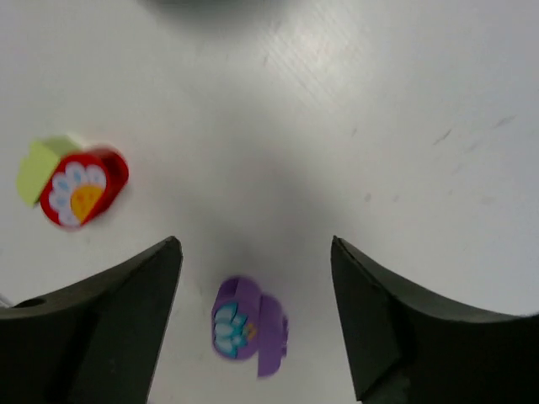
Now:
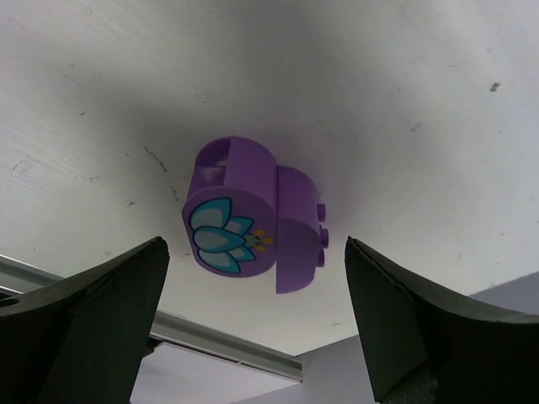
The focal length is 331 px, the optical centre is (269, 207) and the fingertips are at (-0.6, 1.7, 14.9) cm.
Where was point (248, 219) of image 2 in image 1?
[245, 315]
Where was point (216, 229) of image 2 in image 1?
[227, 322]
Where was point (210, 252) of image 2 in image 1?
[222, 337]
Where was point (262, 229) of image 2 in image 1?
[252, 322]
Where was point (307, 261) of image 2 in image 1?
[277, 349]
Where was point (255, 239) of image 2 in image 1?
[248, 329]
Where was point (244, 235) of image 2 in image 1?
[242, 326]
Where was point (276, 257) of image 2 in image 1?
[258, 345]
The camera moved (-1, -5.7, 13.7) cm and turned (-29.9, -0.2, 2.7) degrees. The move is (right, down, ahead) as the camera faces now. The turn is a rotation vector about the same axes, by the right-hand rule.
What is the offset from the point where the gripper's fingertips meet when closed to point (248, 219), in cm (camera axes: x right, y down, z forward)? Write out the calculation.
In image 1: (245, 315)
Lens distortion: small
With the camera's turn undone = (245, 315) rotated by (29.9, 0.2, -2.7) degrees = (248, 139)
Disparity in y = 139 − 219 = -80 px
Pixels from centre = 139 − 207 = -68 px
Depth = (focal length × move down − pixels from centre × move ahead) / disparity = (331 × (-5.7) − (-68) × 13.7) / (-80) = (-1886.7 − (-931.6)) / (-80) = -955.1 / (-80) = 11.9 cm
Right of the camera = (x − centre x) × depth / focal length = (248 − 269) × 11.9 / 331 = -0.8 cm
Down from the camera = (y − centre y) × depth / focal length = (219 − 207) × 11.9 / 331 = 0.4 cm
From the fingertips = (right, down, depth) − fingertips = (-0.8, 0.4, 11.9) − (-0.6, 1.7, 14.9) = (-0.2, -1.3, -3.0) cm
Between the fingers? no
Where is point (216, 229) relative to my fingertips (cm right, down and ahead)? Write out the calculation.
In image 1: (227, 322)
Lens distortion: small
With the camera's turn undone = (227, 322) rotated by (29.9, 0.2, -2.7) degrees = (231, 146)
Disparity in y = 146 − 229 = -83 px
Pixels from centre = 146 − 207 = -61 px
Depth = (focal length × move down − pixels from centre × move ahead) / disparity = (331 × (-5.7) − (-61) × 13.7) / (-83) = (-1886.7 − (-835.7)) / (-83) = -1051 / (-83) = 12.7 cm
Right of the camera = (x − centre x) × depth / focal length = (216 − 269) × 12.7 / 331 = -2.0 cm
Down from the camera = (y − centre y) × depth / focal length = (229 − 207) × 12.7 / 331 = 0.8 cm
From the fingertips = (right, down, depth) − fingertips = (-2.0, 0.8, 12.7) − (-0.6, 1.7, 14.9) = (-1.4, -0.9, -2.2) cm
Between the fingers? no
